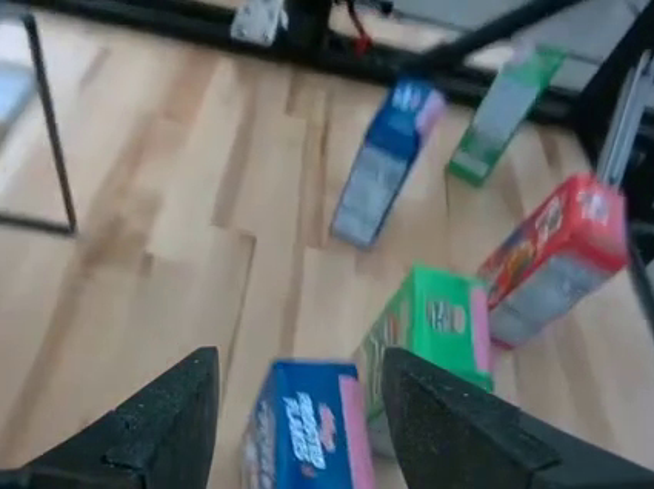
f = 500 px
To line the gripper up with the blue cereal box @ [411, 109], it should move 4.0 inches to the right and 1.9 inches up.
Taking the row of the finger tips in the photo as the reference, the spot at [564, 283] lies above it.
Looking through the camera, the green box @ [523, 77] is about 17.2 inches away.
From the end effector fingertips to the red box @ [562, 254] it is 11.4 inches.
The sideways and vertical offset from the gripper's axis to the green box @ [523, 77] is 8.8 inches to the right and 3.0 inches up.
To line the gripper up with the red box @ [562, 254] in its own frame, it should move 7.5 inches to the right and 1.5 inches down.
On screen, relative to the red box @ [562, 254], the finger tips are lower.
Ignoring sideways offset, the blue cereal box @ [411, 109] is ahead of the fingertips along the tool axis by 11.4 inches.
